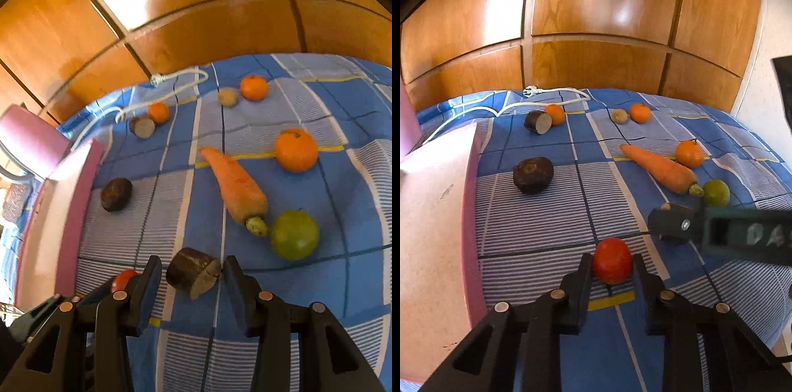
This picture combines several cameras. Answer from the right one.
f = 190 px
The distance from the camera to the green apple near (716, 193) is 15.6 centimeters.
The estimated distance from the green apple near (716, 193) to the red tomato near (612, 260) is 12.8 centimeters.
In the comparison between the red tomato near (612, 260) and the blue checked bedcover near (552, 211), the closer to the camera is the red tomato.
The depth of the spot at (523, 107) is 27.9 centimeters.
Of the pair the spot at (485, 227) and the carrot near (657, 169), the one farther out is the carrot near (657, 169).
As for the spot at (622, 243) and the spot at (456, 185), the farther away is the spot at (456, 185).
